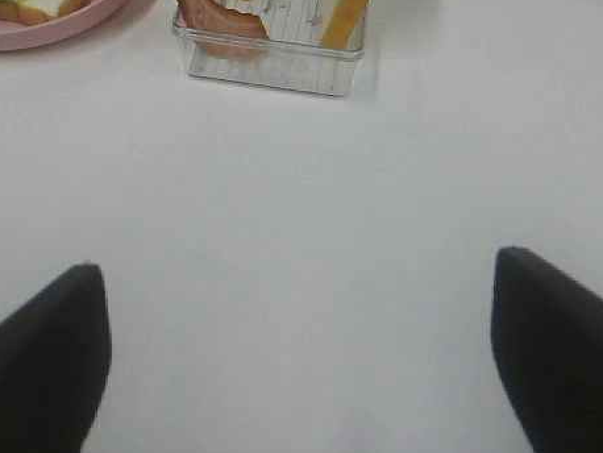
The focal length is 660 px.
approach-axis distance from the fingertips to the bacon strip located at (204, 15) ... 0.360 m
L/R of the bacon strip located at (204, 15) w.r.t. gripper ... left
